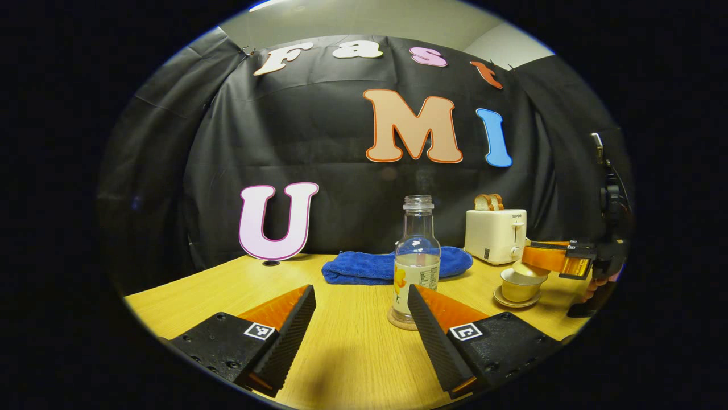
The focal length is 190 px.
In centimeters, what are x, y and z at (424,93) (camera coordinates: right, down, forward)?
(23.9, -51.8, 55.7)

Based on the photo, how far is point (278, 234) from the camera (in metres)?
0.561

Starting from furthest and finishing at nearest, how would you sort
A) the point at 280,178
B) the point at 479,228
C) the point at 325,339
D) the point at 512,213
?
1. the point at 280,178
2. the point at 479,228
3. the point at 512,213
4. the point at 325,339

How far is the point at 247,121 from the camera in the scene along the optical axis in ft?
1.689

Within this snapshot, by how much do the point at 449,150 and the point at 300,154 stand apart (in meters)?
0.514

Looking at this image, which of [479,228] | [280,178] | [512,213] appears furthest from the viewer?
[280,178]

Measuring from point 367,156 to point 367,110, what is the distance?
19.6 centimetres

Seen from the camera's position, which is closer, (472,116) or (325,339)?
(325,339)

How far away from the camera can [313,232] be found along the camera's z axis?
0.584 metres

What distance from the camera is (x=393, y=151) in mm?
561

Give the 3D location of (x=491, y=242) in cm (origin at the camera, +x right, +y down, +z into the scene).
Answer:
(32.9, 9.9, 38.0)

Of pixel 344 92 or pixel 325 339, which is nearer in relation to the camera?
pixel 325 339

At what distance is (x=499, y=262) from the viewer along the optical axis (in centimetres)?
35.2

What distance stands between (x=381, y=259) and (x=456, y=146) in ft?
1.669

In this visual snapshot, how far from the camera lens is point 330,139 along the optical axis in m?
0.554

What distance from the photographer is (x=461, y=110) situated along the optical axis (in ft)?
1.822

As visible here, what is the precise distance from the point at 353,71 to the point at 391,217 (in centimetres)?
67.8

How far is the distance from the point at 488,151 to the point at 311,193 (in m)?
0.695

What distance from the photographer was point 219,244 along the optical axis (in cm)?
49.3

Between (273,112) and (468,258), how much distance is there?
0.790 metres

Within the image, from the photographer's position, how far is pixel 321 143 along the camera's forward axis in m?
0.555

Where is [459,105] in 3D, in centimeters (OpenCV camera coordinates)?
(38.8, -47.3, 55.4)

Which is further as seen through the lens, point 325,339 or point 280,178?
point 280,178
